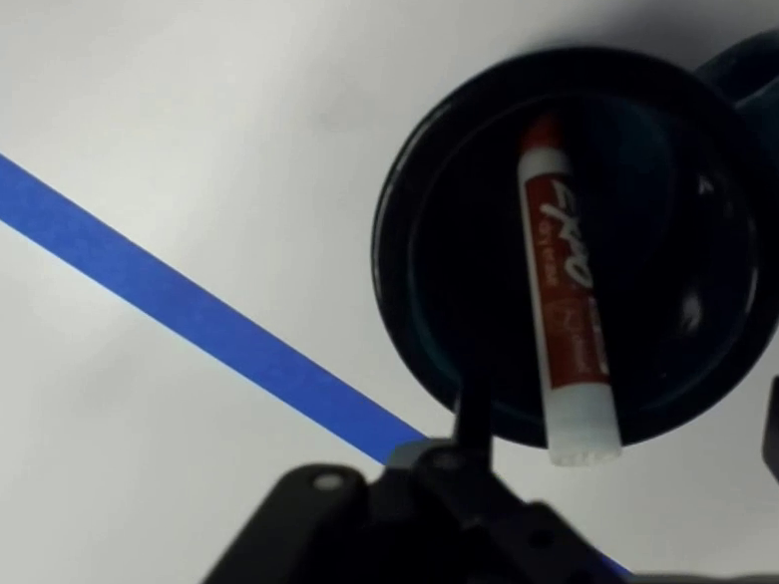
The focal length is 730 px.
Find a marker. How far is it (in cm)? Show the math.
Position in the image: (565, 291)
Endpoints: (531, 296), (592, 286)
Apparent span = sqrt((592 - 531)**2 + (296 - 286)**2) = 62 px
Physical span ~ 1.7 cm
Depth = focal length * physical span / apparent span = 730 * 1.7 / 62 = 20.0 cm
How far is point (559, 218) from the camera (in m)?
0.20
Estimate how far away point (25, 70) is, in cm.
24.4
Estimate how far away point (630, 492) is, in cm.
31.9
